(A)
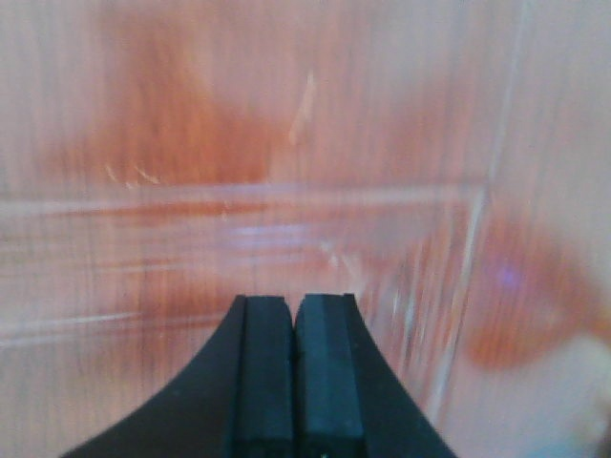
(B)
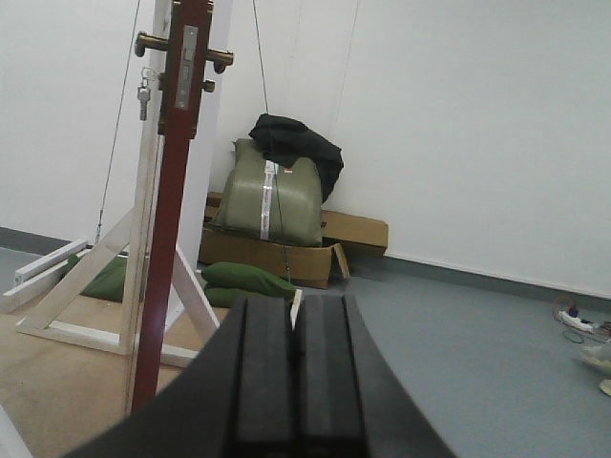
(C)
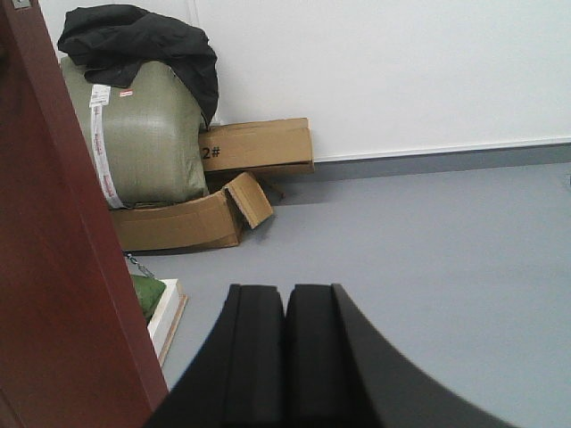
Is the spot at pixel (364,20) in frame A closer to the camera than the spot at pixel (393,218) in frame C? Yes.
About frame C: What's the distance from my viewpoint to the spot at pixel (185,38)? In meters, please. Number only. 1.753
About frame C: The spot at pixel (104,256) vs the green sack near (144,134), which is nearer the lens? spot at pixel (104,256)
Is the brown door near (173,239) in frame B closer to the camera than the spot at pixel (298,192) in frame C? Yes.
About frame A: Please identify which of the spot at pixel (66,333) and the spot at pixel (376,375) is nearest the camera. spot at pixel (376,375)
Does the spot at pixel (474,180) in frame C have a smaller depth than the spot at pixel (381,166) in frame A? No.
